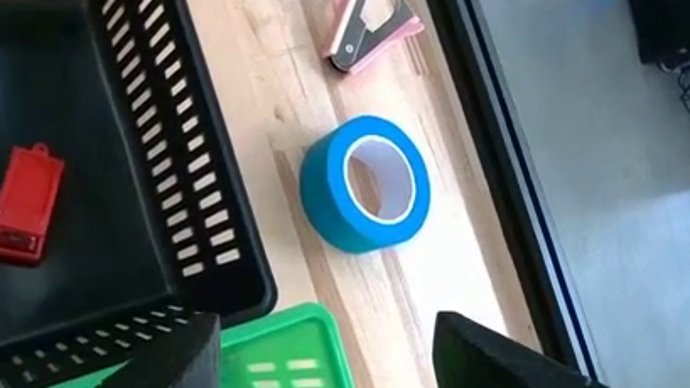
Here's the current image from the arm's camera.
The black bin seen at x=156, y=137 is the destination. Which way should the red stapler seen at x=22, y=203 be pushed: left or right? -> right
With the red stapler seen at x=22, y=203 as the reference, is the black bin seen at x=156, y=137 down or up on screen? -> up
